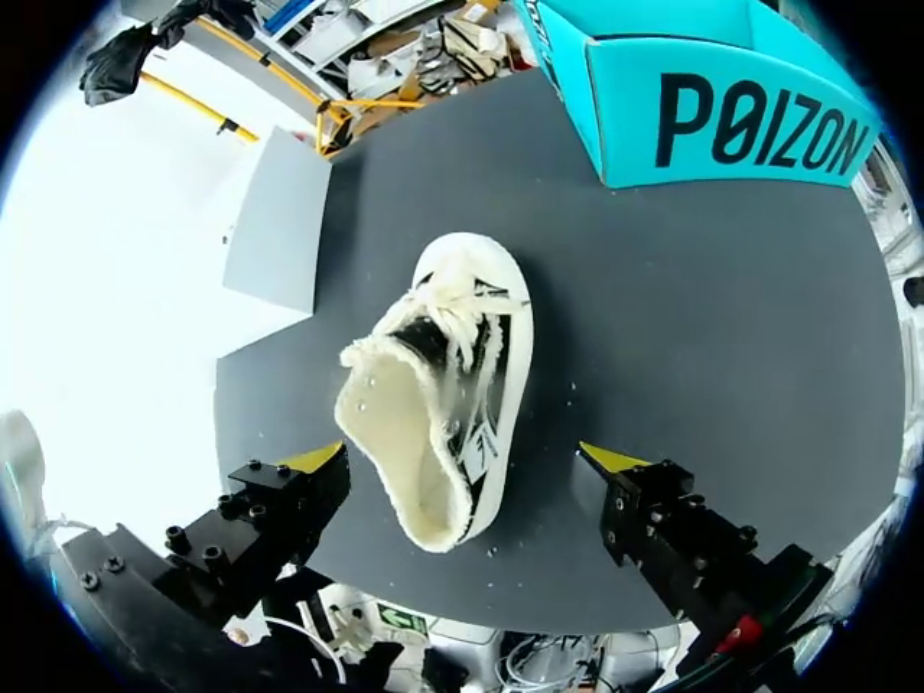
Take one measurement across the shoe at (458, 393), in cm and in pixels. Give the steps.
Real size ≈ 12.3 cm
Edges: (349, 371), (519, 406)
Size in pixels = √((519 - 349)² + (406 - 371)²) = 174 px
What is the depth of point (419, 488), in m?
0.23
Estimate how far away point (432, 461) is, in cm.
23.1
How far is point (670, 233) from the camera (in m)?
0.20
